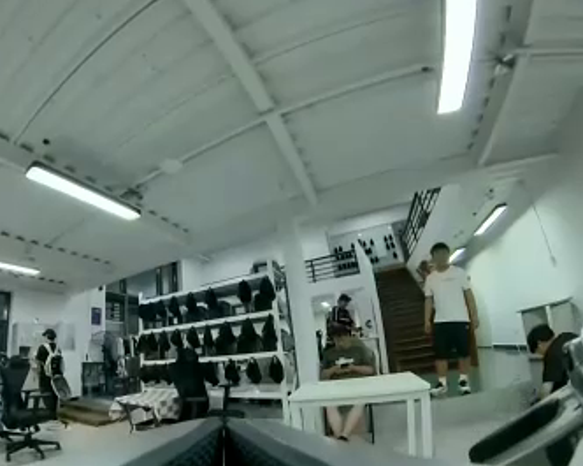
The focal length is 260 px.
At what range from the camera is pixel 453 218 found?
506.0cm

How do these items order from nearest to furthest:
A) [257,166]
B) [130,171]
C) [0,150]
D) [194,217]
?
[0,150]
[130,171]
[257,166]
[194,217]

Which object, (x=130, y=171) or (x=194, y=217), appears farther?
(x=194, y=217)

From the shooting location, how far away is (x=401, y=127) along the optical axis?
2.746 meters

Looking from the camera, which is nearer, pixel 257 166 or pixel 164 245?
pixel 257 166

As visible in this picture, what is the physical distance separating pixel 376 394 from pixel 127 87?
2618 millimetres

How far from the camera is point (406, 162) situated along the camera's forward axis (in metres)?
3.329

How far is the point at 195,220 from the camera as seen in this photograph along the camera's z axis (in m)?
3.659

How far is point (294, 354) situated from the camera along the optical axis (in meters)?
2.942

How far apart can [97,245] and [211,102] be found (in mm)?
3101

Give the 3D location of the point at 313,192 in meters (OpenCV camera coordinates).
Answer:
(0.265, -0.483, 3.283)

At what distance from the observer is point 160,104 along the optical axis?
189.2cm

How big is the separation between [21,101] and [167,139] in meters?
1.264

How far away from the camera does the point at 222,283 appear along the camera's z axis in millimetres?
2961

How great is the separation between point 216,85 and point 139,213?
1483mm

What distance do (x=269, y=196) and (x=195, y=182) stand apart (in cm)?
98.8

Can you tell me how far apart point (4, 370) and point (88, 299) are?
2.900 m

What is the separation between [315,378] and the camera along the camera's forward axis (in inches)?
110.18

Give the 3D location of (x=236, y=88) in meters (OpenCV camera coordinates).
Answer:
(-0.378, -1.132, 1.984)

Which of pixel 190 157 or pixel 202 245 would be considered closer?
pixel 190 157

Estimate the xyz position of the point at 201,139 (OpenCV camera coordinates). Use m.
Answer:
(-0.794, -0.888, 2.358)

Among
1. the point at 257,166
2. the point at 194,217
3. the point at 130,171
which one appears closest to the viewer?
the point at 130,171

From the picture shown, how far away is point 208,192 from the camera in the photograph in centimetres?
312.5
